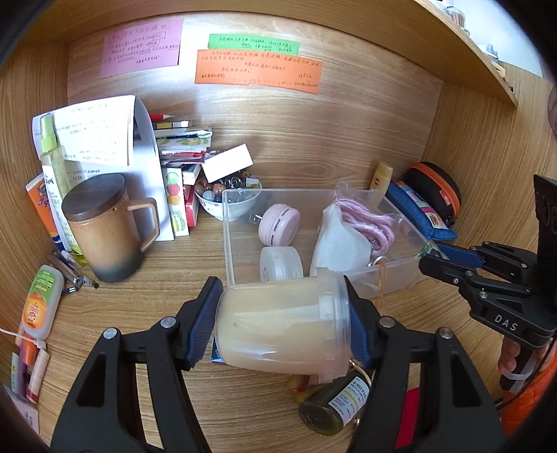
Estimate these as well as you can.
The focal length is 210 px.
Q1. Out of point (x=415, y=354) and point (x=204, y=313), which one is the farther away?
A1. point (x=204, y=313)

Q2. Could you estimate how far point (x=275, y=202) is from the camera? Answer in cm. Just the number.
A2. 30.8

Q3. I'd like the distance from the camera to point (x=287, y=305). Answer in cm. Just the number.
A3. 9.5

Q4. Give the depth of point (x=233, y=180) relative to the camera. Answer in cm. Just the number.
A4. 31.2

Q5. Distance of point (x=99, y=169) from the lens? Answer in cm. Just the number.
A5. 19.6

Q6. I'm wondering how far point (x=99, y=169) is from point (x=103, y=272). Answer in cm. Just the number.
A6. 13.1

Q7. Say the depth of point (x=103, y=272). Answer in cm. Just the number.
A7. 19.1

